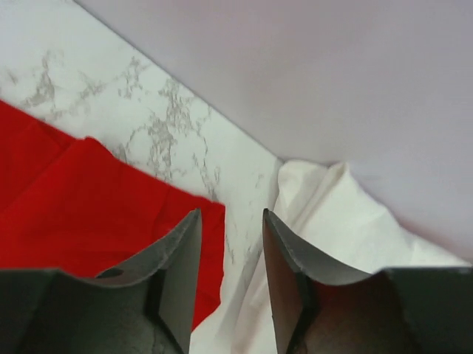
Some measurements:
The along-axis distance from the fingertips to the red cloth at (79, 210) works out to 0.047 m.
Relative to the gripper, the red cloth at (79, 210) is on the left.
